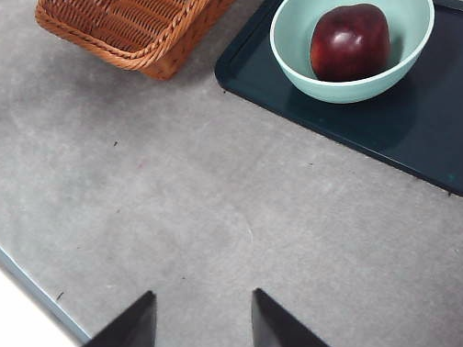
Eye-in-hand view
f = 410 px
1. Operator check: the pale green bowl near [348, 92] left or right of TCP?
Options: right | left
right
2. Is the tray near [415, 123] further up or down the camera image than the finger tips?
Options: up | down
up
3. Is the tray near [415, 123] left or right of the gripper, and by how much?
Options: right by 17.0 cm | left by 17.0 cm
right by 17.0 cm
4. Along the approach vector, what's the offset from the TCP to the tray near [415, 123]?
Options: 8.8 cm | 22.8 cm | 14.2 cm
22.8 cm
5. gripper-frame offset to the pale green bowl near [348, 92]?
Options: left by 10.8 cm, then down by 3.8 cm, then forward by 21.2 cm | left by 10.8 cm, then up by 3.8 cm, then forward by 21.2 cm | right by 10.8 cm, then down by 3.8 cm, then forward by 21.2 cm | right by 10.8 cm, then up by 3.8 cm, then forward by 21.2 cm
right by 10.8 cm, then up by 3.8 cm, then forward by 21.2 cm
